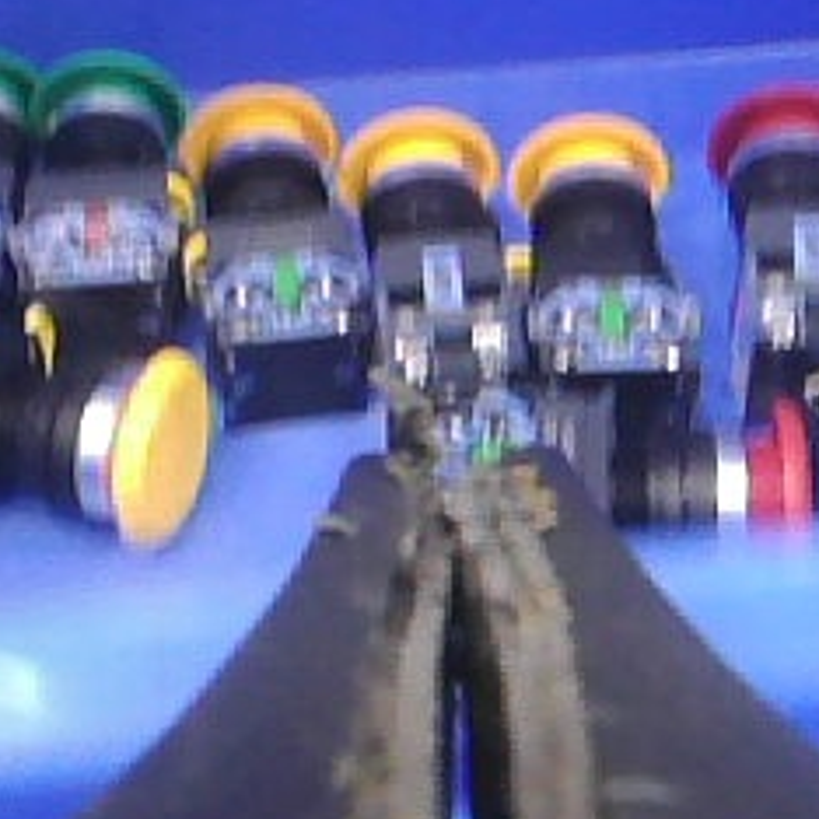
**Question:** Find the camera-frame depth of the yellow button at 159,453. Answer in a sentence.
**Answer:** The distance between the lens and the yellow button at 159,453 is 33.7 cm.

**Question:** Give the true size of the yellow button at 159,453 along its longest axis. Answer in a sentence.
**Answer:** The true length of the yellow button at 159,453, not its pixel size, is 3.8 cm.

